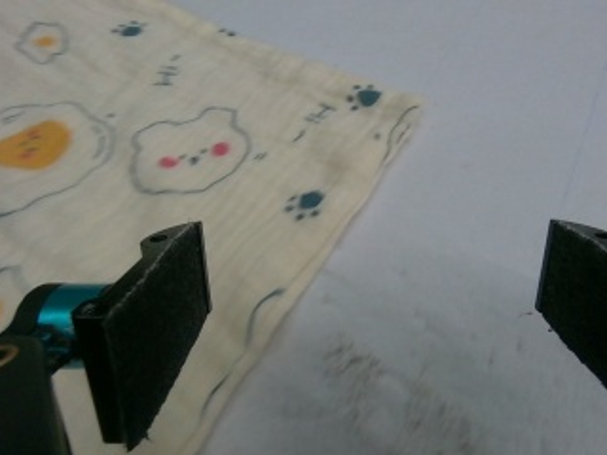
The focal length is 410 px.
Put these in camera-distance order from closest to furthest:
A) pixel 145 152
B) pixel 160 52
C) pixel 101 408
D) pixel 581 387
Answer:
pixel 101 408, pixel 581 387, pixel 145 152, pixel 160 52

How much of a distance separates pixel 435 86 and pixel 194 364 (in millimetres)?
158

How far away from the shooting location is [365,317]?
5.16 inches

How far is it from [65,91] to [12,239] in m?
0.093

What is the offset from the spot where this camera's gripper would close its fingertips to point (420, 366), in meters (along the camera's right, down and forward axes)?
(0.019, 0.035, 0.009)

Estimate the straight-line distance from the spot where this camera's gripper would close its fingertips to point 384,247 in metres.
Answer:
0.036

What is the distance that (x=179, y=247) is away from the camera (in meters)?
0.091

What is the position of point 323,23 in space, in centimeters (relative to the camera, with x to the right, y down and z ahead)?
(1.2, -11.5, 23.2)

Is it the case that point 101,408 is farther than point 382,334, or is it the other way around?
point 382,334

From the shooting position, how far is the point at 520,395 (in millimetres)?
112

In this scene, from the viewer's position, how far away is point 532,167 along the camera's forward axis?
15.8cm

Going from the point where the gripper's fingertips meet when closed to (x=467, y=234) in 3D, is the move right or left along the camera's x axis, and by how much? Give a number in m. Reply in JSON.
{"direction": "right", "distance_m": 0.043}

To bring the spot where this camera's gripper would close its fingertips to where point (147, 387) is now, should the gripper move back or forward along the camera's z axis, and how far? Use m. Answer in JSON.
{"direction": "back", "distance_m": 0.038}

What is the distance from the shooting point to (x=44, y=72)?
232mm

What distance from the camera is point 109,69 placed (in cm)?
22.8

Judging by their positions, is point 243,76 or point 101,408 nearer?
point 101,408

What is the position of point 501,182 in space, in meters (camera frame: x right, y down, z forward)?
(0.077, -0.017, 0.155)

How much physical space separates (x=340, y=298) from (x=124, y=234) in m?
0.087

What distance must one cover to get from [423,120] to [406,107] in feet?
0.038

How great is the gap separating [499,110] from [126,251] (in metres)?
0.166

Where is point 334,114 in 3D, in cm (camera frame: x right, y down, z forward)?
(1.5, -5.1, 18.7)

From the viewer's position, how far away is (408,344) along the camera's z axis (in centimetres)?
12.5

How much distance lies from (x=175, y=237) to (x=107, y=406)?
36 mm

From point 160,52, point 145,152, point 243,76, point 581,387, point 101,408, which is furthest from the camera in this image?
point 160,52

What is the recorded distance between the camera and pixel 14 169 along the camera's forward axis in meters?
0.189

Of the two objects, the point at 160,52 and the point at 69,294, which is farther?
the point at 160,52

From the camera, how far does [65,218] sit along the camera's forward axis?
6.67 inches
